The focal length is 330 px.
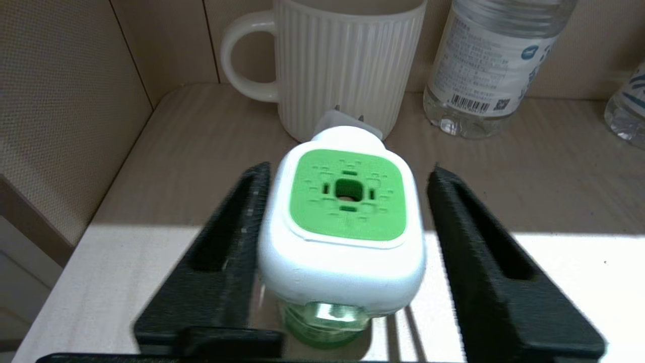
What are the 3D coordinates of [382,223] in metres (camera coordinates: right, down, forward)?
(0.017, 0.010, 0.092)

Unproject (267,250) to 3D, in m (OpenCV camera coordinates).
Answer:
(-0.014, 0.017, 0.089)

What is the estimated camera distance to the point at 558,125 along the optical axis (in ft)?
0.891

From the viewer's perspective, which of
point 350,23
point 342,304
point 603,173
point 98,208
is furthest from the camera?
point 603,173

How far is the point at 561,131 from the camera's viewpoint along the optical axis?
0.874 feet

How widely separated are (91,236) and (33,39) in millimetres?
98

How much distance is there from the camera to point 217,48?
265 millimetres

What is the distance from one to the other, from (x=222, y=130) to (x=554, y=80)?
29.0cm

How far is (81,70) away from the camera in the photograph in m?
0.175

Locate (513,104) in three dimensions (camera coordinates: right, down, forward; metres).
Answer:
(0.135, -0.058, 0.230)

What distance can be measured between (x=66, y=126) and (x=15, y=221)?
5.0 cm

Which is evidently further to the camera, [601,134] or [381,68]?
[601,134]

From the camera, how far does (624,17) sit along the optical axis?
0.251 meters

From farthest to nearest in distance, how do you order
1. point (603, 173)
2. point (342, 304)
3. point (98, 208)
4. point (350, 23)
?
point (603, 173), point (98, 208), point (350, 23), point (342, 304)

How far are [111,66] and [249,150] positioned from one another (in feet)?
0.321

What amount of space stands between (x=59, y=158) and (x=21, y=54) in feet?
0.155

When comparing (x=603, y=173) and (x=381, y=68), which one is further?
(x=603, y=173)

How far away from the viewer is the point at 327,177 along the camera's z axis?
0.103m

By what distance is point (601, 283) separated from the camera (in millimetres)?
173

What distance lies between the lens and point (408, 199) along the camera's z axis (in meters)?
0.098

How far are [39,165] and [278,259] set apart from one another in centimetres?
13.4

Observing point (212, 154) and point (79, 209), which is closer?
point (79, 209)

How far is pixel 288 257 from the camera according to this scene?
0.087 metres
